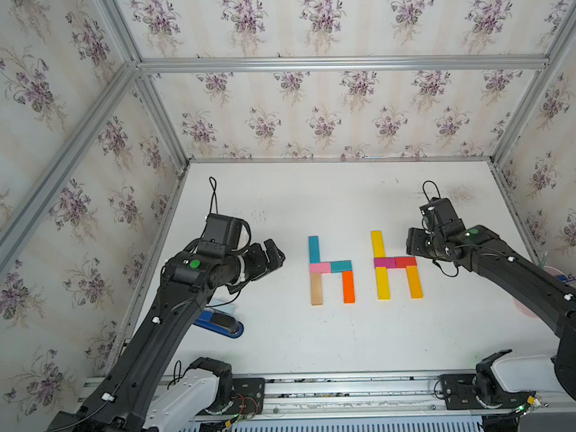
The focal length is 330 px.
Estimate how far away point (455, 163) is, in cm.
125.6
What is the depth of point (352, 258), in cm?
97.2
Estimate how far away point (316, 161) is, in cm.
125.5
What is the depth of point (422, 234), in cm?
78.7
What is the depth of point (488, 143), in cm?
124.0
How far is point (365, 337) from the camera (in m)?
0.837
